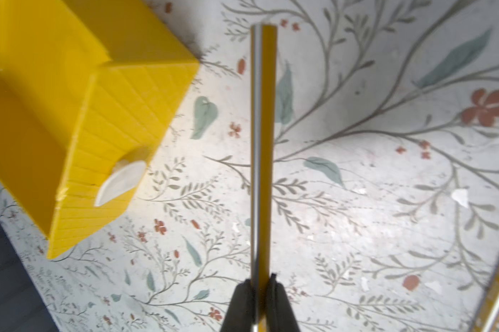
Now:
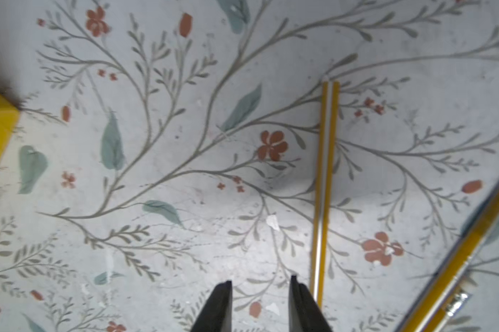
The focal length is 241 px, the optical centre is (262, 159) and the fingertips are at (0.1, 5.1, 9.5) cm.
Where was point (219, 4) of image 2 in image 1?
out of view
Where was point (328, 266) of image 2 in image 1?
out of view
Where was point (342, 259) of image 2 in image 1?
out of view
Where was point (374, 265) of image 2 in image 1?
out of view
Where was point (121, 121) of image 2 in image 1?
[296, 74]
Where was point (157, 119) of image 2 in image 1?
[338, 72]
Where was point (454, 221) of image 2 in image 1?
out of view
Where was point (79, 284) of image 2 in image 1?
[231, 222]
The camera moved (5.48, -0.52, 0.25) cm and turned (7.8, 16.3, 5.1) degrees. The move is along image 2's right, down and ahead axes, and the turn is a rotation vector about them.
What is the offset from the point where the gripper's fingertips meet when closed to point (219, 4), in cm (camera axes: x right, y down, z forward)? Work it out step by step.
Same point in image 1: out of view, so can't triangulate
Depth by eye: about 11.1 cm
Right of the camera: about -2.0 cm
Down from the camera: about -6.7 cm
From the fingertips = (right, down, depth) - fingertips = (-2.0, -6.7, 11.1) - (0.1, 5.1, 9.5) = (-2.1, -11.8, 1.6) cm
Is that point where the fingertips would close? no
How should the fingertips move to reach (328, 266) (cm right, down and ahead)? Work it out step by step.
Same point in image 1: out of view, so can't triangulate
Depth by eye: about 13.0 cm
Right of the camera: about 3.6 cm
Down from the camera: about 5.4 cm
From the fingertips = (right, down, depth) - fingertips = (3.6, 5.4, 13.0) - (0.1, 5.1, 9.5) = (3.5, 0.3, 3.5) cm
Is that point where the fingertips would close? no
